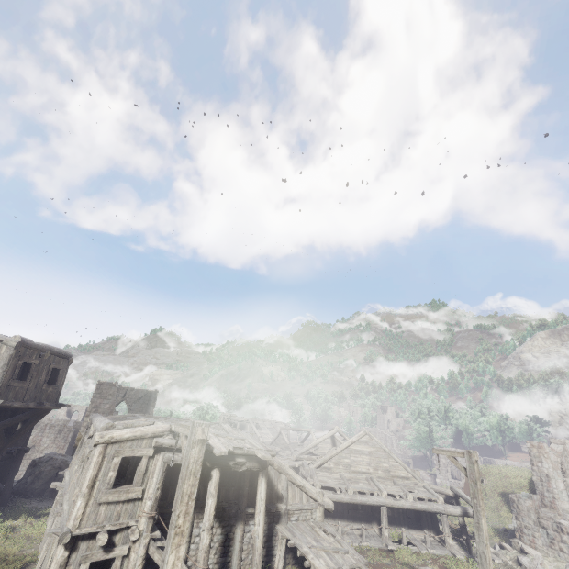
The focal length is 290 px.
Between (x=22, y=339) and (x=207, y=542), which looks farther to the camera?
(x=22, y=339)

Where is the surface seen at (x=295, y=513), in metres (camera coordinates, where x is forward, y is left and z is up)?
(15.00, -0.53, -11.90)

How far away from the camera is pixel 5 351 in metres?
14.0

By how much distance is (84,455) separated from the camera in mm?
11852

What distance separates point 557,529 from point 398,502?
31.5 ft

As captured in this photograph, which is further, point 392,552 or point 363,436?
point 363,436

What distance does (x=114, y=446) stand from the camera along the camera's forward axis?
33.3 feet

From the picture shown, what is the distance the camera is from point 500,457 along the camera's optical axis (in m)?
70.0

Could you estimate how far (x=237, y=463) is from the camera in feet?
39.5

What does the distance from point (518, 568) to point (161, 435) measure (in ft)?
75.4

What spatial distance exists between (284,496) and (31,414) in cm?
1470

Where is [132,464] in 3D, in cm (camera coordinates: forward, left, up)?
(1366, 719, -857)

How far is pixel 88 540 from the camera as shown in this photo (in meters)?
9.02

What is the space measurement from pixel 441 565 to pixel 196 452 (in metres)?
20.4

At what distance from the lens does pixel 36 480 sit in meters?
20.1

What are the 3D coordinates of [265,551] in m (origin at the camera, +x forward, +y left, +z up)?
(13.62, 0.90, -12.61)

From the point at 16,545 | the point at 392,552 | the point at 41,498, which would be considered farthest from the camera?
the point at 41,498

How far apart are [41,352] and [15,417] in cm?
354

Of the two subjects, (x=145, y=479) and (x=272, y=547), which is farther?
(x=272, y=547)

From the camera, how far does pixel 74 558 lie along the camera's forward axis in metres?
8.72

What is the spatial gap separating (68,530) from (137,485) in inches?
79.7

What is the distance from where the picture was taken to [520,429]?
7330 centimetres

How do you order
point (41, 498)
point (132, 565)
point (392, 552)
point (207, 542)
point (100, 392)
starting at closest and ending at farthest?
point (132, 565) < point (207, 542) < point (392, 552) < point (41, 498) < point (100, 392)
